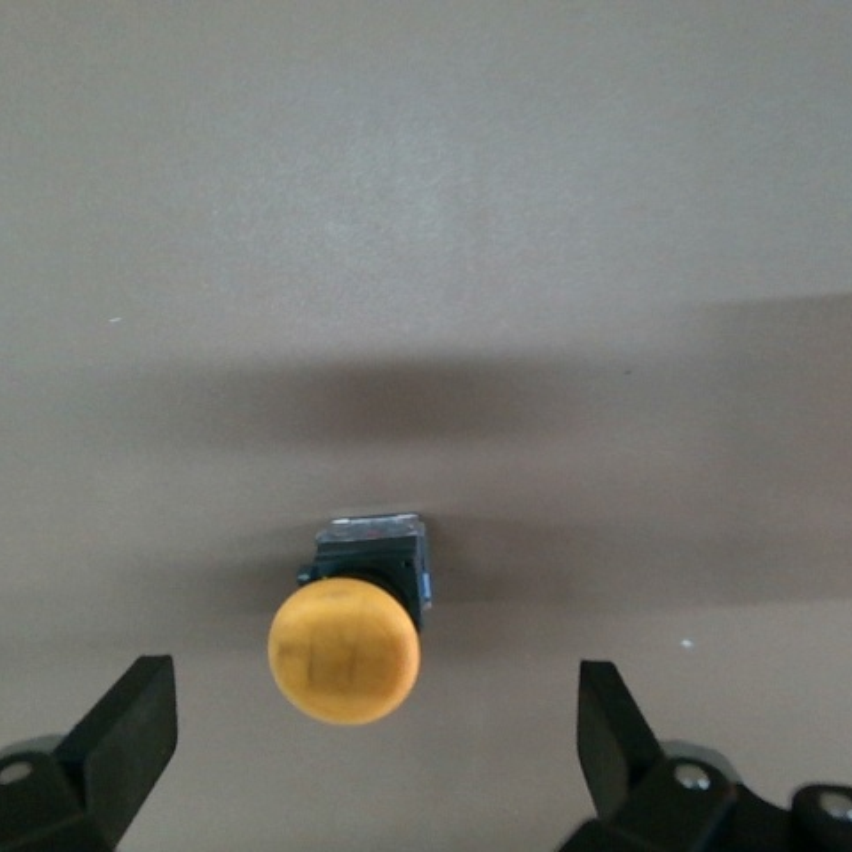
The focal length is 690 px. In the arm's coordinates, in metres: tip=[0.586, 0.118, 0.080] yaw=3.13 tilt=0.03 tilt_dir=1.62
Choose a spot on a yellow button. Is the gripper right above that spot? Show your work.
Yellow button: at (345, 650)
Going straight down, the gripper lands at: (384, 668)
Gap right in the picture: about -0.010 m
Gap up in the picture: about 0.004 m
Picture right, in the arm's axes = (cos(yaw), sin(yaw)) = (cos(3.13), sin(3.13)) = (-1.000, 0.012)
Picture up, in the arm's axes = (-sin(yaw), cos(yaw)) = (-0.012, -1.000)
Move = gap right * picture right + gap up * picture up = -0.010 * (-1.000, 0.012) + 0.004 * (-0.012, -1.000) = (0.010, -0.004) m
Goal = tip + move = (0.586, 0.118) + (0.010, -0.004) = (0.596, 0.114) m
Length of the move = sqrt(0.010^2 + (-0.004)^2) = 0.011 m
Lined up (within 0.02 m)? 0.011 < 0.02, so yes
